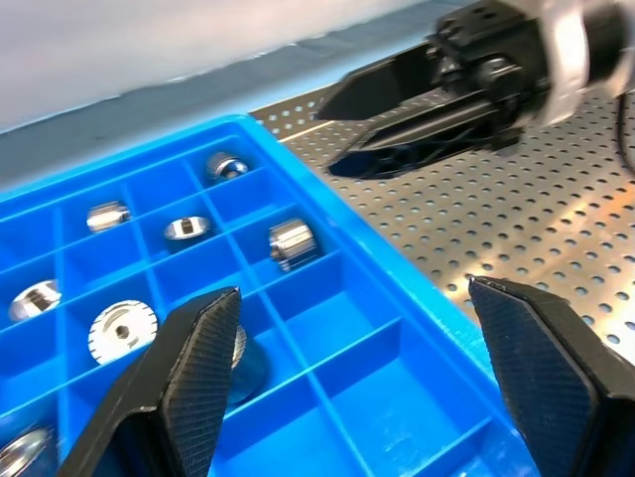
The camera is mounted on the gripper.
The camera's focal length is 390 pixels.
What's the distance from my viewpoint to the point at (173, 79)? A rough figure will do.
22 inches
Measure the straight-line distance from the point at (456, 455) to the point at (213, 400). A rough figure will do.
5 inches
For this image, determine the depth of the point at (318, 419). A rough figure will do.
8 inches
whats closer to the camera the point at (456, 455) or the point at (213, 400)
the point at (213, 400)
